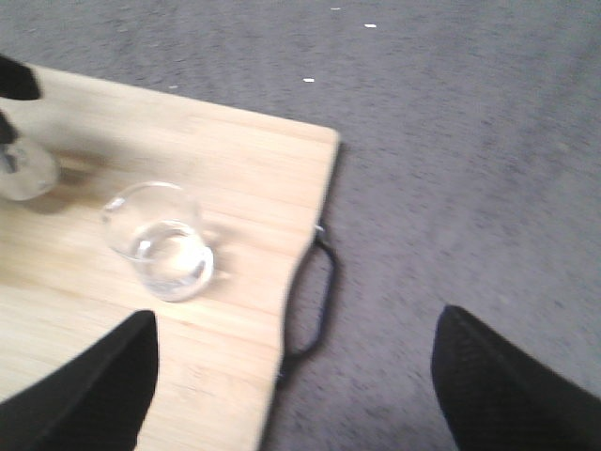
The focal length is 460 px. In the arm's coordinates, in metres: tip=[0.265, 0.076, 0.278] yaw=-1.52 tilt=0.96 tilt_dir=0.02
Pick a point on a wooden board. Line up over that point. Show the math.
Wooden board: pixel (257, 168)
Where the gripper would land: (294, 444)
Offset right in the picture ≈ -0.025 m
Offset up in the picture ≈ 0.177 m
Picture right, in the arm's axes = (cos(yaw), sin(yaw)) = (cos(-1.52), sin(-1.52)) = (0.051, -0.999)
Picture up, in the arm's axes = (-sin(yaw), cos(yaw)) = (0.999, 0.051)
Move = offset right * picture right + offset up * picture up = -0.025 * (0.051, -0.999) + 0.177 * (0.999, 0.051) = (0.176, 0.034) m
Target = tip + move = (0.265, 0.076) + (0.176, 0.034) = (0.441, 0.110) m
Distance to move = sqrt(0.176^2 + 0.034^2) = 0.179 m
Lined up before moving (within 0.02 m)? 0.179 >= 0.02, so no
